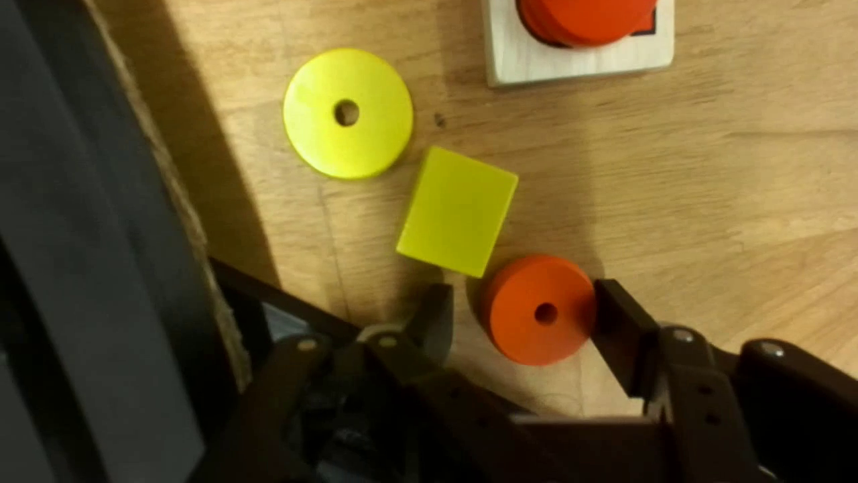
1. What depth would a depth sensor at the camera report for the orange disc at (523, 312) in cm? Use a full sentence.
The distance between the lens and the orange disc at (523, 312) is 15.4 cm.
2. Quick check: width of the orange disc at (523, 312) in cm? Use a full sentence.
The orange disc at (523, 312) is approximately 3.6 cm in width.
